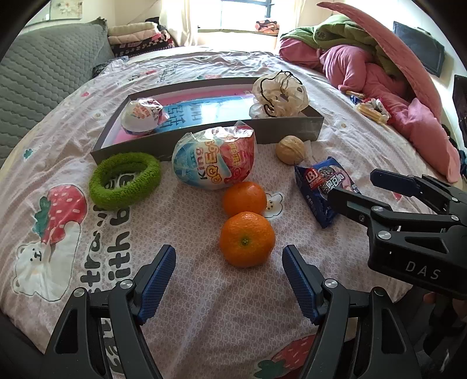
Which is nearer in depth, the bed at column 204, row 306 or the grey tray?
bed
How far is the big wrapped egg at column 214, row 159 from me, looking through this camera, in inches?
5.4
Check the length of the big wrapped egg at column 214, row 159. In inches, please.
2.9
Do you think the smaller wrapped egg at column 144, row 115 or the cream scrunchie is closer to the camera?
smaller wrapped egg
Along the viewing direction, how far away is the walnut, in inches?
7.1
